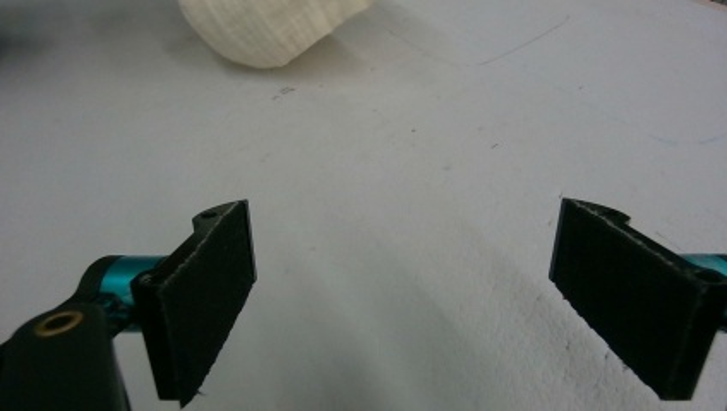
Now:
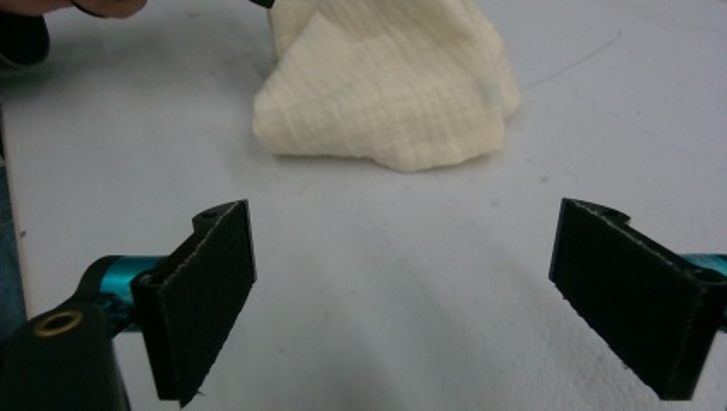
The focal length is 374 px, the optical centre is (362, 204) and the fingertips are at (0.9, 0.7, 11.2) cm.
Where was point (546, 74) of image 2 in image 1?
[499, 52]
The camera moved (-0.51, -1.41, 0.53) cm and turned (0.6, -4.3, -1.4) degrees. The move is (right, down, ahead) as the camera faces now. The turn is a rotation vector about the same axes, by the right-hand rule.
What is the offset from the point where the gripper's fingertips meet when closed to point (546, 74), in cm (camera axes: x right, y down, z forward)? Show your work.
In image 1: (499, 52)
Lens distortion: small
Without the rotation = (499, 52) rotated by (-0.6, 4.3, 1.4) degrees = (535, 56)
Parallax in y = 56 - 74 = -18 px
Pixels from centre = 56 - 204 = -148 px
Depth = (focal length × move down - pixels from centre × move ahead) / parallax = (374 × (-1.41) - (-148) × 0.53) / (-18) = (-527.34 - (-78.44)) / (-18) = -448.9 / (-18) = 24.9 cm
Right of the camera ≈ 12.3 cm
Down from the camera ≈ -8.8 cm
From the fingertips = (right, down, depth) - fingertips = (12.3, -8.8, 24.9) - (0.9, 0.7, 11.2) = (11.4, -9.5, 13.7) cm
Between the fingers? no
